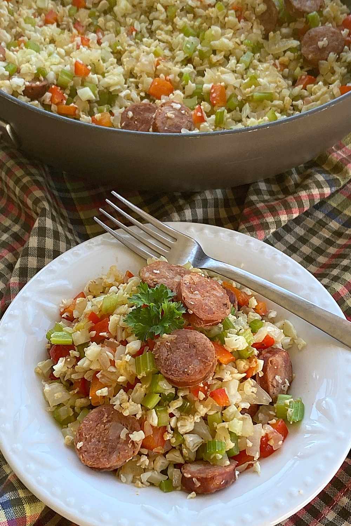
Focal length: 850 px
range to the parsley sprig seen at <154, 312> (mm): 489
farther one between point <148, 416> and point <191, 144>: point <191, 144>
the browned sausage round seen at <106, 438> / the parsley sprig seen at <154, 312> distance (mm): 76
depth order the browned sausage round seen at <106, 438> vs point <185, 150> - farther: point <185, 150>
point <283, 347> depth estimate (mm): 528
